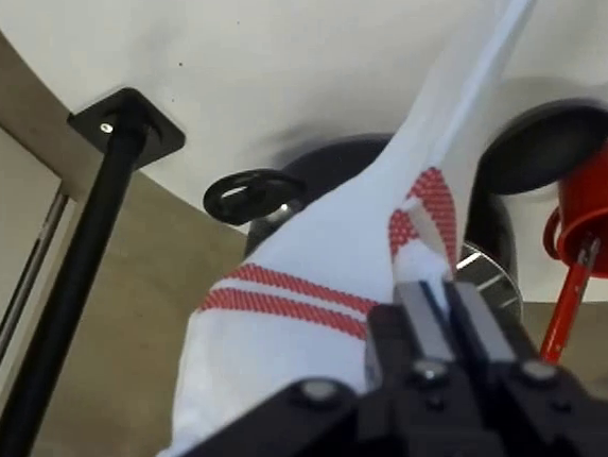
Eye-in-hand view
Q: Compute the norm of the vector from the spot at x=229, y=433 to the spot at x=544, y=417. Report lengths in centimetres. Round it. Return JSON.
A: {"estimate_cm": 5}
Q: Find the distance between the spot at x=129, y=285 and the camera. Report lengths in centimetres. Round it. Return JSON.
A: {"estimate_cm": 209}
Q: between the spot at x=508, y=91 and the spot at x=229, y=433 which is further from camera
Return JSON.
A: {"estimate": "spot at x=508, y=91"}
Q: does the spot at x=544, y=417 exceed 7 centimeters in distance from the camera
Return JSON.
A: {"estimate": true}
Q: distance from the spot at x=508, y=91 to the spot at x=25, y=179, in centimetres? Round it. Return JSON.
A: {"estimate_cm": 122}
